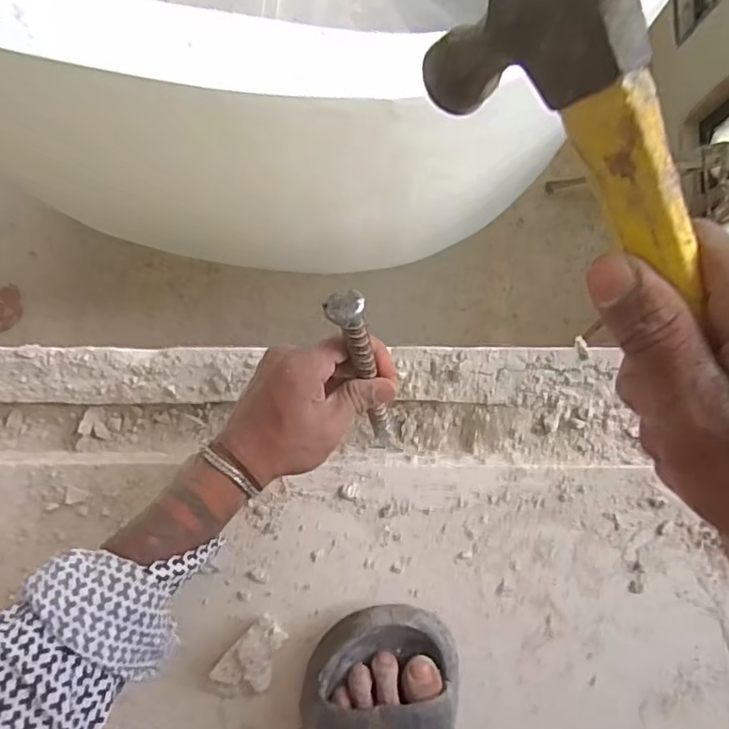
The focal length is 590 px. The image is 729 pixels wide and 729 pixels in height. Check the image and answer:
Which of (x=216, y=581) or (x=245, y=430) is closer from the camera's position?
(x=245, y=430)

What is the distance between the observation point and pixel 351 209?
1.692 m

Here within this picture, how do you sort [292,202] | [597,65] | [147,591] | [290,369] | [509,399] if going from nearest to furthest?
[597,65] < [147,591] < [290,369] < [509,399] < [292,202]

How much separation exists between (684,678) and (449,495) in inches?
9.53

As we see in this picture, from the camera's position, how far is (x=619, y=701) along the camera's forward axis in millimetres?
482

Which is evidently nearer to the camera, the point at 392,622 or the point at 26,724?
the point at 26,724

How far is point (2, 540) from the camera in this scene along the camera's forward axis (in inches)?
19.38

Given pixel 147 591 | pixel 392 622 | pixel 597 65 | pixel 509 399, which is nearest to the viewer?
pixel 597 65

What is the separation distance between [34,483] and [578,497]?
1.490 feet

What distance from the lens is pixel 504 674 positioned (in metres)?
0.485

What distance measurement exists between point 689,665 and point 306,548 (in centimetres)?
32.9

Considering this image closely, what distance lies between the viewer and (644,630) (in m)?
0.484

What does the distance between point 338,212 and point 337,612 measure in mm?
1394

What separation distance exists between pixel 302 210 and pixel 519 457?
1387 millimetres

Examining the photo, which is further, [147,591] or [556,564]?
[556,564]

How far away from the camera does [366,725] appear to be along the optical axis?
42.4cm

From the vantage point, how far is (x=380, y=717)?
428 millimetres

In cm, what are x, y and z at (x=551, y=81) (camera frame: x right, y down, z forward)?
(6.3, -9.5, 19.7)

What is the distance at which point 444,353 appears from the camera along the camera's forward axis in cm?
53.5

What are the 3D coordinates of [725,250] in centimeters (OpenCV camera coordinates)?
(12.0, -3.8, 19.5)

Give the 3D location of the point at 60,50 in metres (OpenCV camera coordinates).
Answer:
(-0.452, -0.467, 0.871)

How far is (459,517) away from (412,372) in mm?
133

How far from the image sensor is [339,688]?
1.496ft
